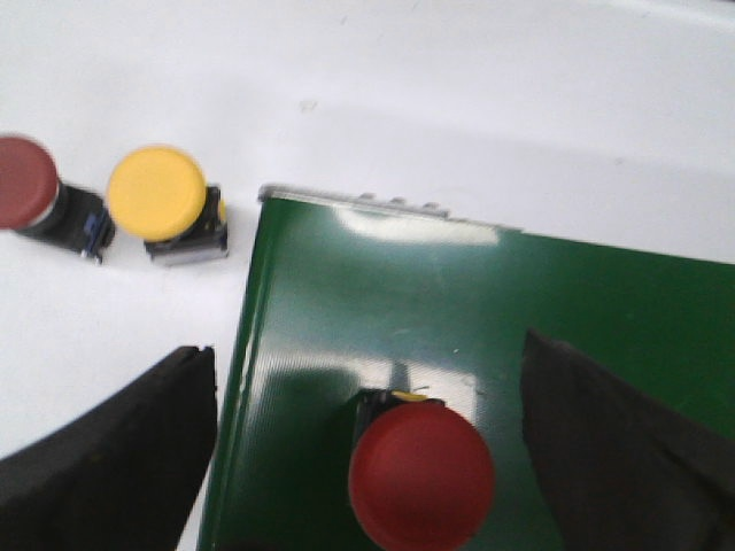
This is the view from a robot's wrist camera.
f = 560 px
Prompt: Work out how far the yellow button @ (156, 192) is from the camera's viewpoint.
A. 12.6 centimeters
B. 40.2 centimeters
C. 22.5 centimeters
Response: C

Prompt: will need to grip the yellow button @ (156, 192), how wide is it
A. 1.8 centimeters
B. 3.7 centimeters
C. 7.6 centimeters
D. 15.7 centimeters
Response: B

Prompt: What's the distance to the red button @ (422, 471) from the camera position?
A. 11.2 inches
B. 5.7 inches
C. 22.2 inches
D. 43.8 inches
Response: B

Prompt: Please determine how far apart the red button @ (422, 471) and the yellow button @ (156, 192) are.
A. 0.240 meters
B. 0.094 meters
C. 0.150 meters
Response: C

